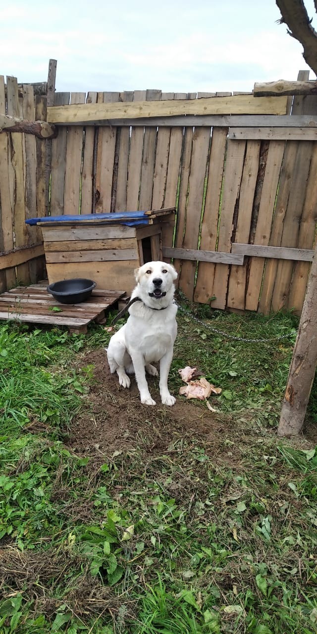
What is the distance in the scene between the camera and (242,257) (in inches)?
215

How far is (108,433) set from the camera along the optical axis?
306 centimetres

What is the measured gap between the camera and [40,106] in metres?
6.07

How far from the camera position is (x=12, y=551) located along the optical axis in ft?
6.91

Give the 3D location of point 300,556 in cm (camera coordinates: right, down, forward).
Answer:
(78, 132, 214)

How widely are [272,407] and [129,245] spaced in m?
2.77

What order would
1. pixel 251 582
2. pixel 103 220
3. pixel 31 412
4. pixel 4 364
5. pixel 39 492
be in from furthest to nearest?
1. pixel 103 220
2. pixel 4 364
3. pixel 31 412
4. pixel 39 492
5. pixel 251 582

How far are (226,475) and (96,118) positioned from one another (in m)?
5.23

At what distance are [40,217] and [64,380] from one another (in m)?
3.58

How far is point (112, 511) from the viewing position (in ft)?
7.57

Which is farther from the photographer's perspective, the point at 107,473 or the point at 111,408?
the point at 111,408

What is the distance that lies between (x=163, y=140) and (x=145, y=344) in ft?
11.6

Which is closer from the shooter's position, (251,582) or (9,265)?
(251,582)

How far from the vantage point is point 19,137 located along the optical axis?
570 cm

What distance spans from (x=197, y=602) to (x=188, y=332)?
3.36 metres

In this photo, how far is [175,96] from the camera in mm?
5340

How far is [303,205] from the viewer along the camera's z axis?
5.09 meters

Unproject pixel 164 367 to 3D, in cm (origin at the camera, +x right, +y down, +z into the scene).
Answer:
(5, 47, 361)

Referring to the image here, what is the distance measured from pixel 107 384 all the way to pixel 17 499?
152cm

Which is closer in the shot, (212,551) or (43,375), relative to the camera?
(212,551)

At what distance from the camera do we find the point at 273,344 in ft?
15.4

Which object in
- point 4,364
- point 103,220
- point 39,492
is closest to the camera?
point 39,492

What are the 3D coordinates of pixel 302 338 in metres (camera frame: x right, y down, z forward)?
(1.08, 0.16, 2.94)
